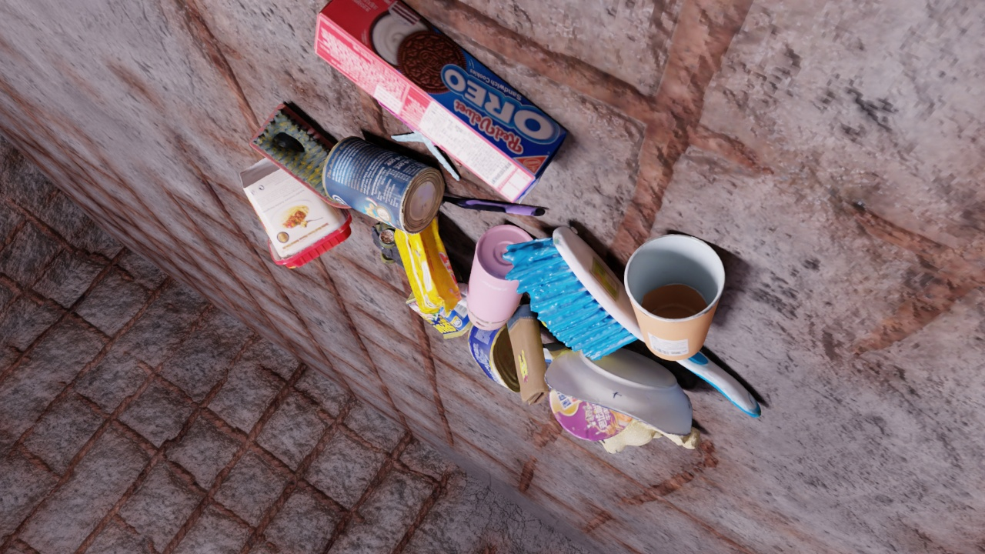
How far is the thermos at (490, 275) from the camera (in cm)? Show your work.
Edges: (507, 224), (487, 330)
Physical size across the line of sight ≈ 12.6 cm
Size in the image = √((507 - 487)² + (330 - 224)²) = 108 px
Focal length ≈ 710 px
Depth = focal length × physical size / size in the image = 710 × 12.6 / 108 = 82.8 cm
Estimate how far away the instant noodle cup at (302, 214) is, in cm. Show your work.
Edges: (263, 158), (318, 257)
Physical size across the line of sight ≈ 14.8 cm
Size in the image = √((318 - 263)² + (257 - 158)²) = 113 px
Depth = focal length × physical size / size in the image = 710 × 14.8 / 113 = 93.0 cm
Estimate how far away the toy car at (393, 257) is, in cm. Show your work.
Edges: (373, 242), (463, 281)
Physical size across the line of sight ≈ 13.1 cm
Size in the image = √((463 - 373)² + (281 - 242)²) = 98 px
Depth = focal length × physical size / size in the image = 710 × 13.1 / 98 = 94.9 cm
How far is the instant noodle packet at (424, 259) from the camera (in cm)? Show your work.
Edges: (422, 230), (448, 311)
Physical size across the line of sight ≈ 10.3 cm
Size in the image = √((448 - 422)² + (311 - 230)²) = 85 px
Depth = focal length × physical size / size in the image = 710 × 10.3 / 85 = 86.0 cm
